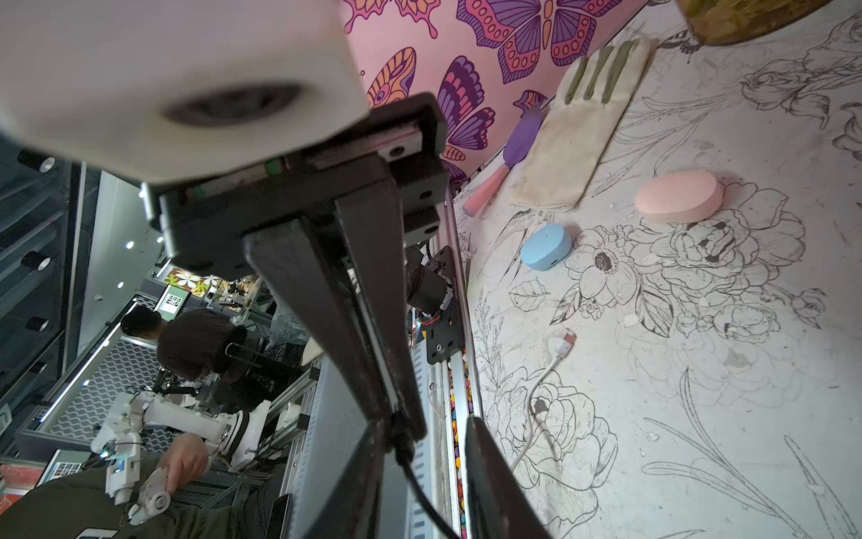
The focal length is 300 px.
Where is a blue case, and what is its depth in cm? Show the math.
Location: (546, 248)
Opposite edges: (536, 232), (555, 263)
Span in pixels = √((555 − 536)² + (263 − 232)²) = 36 px
Real span ≈ 4.3 cm
Depth = focal length × real span ÷ span in pixels = 300 × 4.3 ÷ 36 = 35.8 cm
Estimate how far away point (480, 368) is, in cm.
38.5
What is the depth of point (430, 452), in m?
0.386
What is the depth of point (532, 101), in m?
0.605
